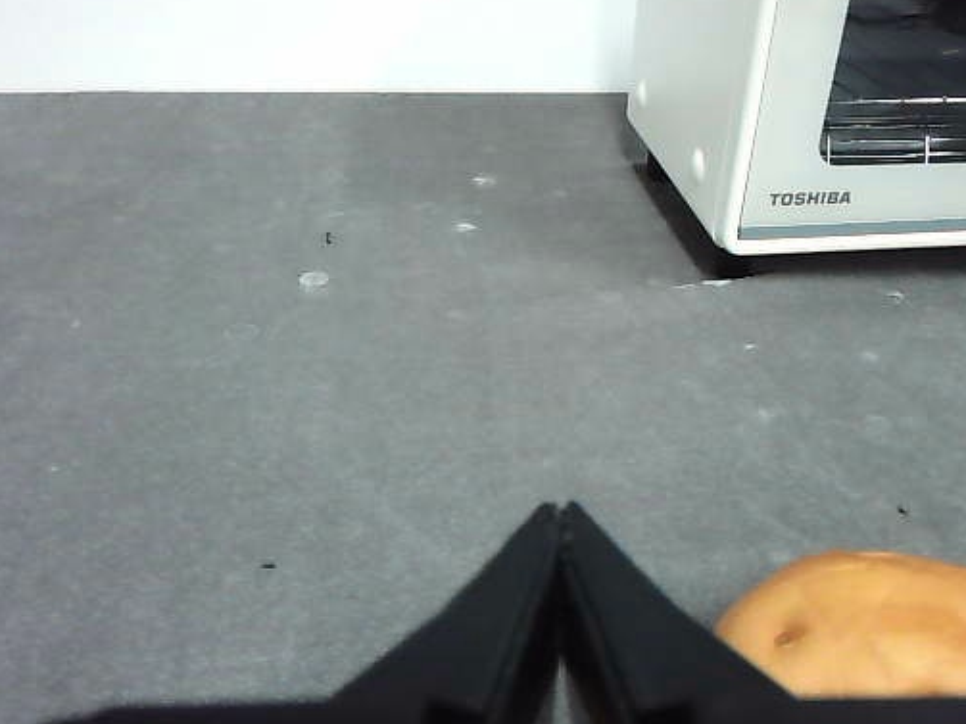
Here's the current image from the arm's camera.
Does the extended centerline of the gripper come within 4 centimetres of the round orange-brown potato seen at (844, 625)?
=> nope
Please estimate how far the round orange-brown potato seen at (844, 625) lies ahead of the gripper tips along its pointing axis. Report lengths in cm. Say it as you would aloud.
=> six centimetres
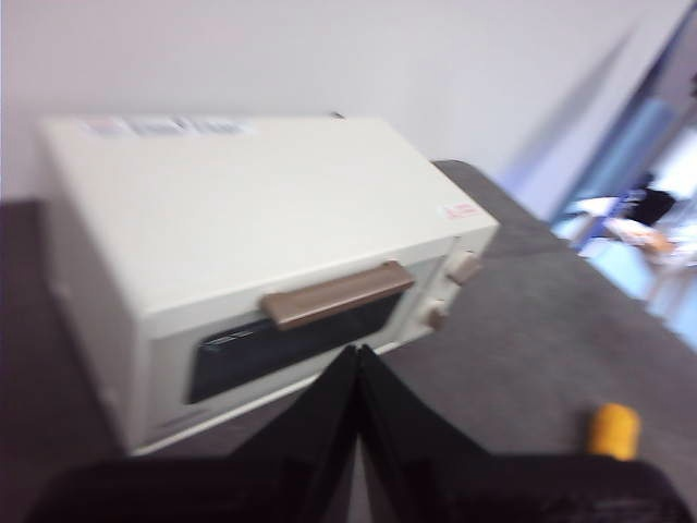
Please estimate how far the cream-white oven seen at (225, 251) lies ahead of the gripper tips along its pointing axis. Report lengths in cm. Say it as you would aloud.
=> twenty-two centimetres
